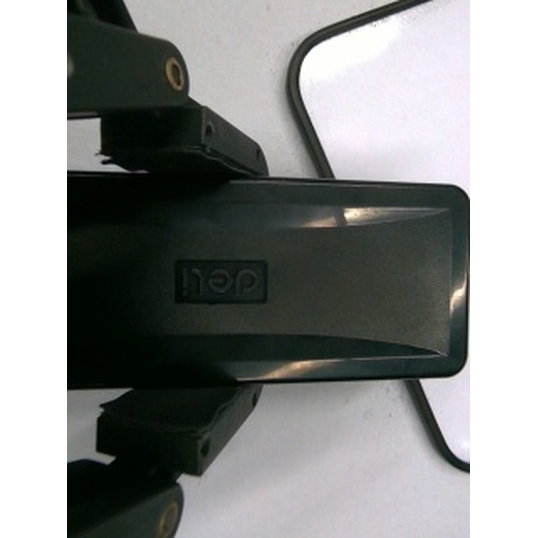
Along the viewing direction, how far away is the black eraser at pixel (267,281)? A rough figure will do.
79mm
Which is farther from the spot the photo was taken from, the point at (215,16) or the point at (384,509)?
the point at (384,509)
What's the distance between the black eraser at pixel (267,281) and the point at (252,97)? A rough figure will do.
67mm
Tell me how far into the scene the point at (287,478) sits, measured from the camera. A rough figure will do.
128mm
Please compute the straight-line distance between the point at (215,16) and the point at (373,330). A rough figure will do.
105mm
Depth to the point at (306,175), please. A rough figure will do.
117mm
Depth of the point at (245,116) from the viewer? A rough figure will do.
113mm
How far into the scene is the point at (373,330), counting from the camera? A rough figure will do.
82mm
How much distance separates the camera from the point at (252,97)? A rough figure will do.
113mm
